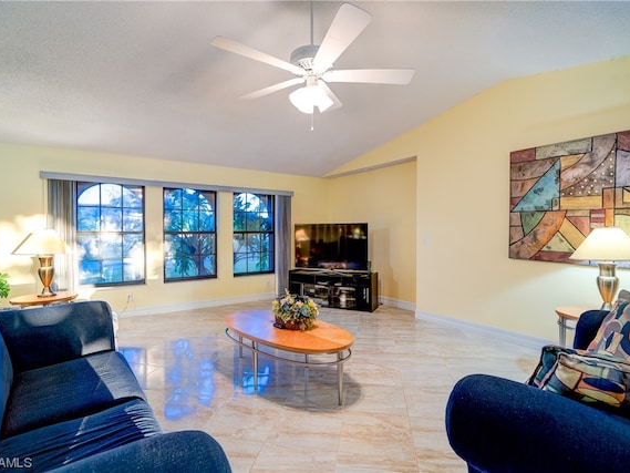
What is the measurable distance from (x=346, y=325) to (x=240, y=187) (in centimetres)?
291

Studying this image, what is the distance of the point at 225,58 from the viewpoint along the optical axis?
2.77 metres

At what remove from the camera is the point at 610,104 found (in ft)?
9.66

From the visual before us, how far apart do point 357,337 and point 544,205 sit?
2.49 metres

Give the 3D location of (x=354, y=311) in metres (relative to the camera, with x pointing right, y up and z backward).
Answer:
(0.63, -1.19, -4.97)

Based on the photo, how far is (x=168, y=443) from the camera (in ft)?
2.62

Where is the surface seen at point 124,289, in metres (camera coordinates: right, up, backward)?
(-2.75, -0.77, -4.54)

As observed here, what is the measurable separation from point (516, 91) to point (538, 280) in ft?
6.92

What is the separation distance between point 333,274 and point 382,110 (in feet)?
8.54

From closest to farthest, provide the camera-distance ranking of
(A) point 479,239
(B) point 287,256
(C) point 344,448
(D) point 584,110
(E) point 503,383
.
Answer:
(E) point 503,383, (C) point 344,448, (D) point 584,110, (A) point 479,239, (B) point 287,256

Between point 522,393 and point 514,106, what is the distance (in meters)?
3.64

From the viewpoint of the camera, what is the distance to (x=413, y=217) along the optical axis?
5.08 metres

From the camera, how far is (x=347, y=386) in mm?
2566

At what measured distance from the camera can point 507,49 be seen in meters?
2.93

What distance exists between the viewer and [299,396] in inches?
95.0

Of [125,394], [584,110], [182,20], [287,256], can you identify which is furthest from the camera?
[287,256]

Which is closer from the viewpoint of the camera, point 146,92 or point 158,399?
point 158,399

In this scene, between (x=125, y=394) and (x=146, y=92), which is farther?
(x=146, y=92)

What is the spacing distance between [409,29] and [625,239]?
94.0 inches

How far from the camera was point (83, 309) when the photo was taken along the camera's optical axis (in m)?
2.09

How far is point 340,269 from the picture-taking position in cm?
530

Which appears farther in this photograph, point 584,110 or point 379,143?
point 379,143

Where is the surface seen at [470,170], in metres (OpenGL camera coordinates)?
(1.96, 0.84, -3.99)
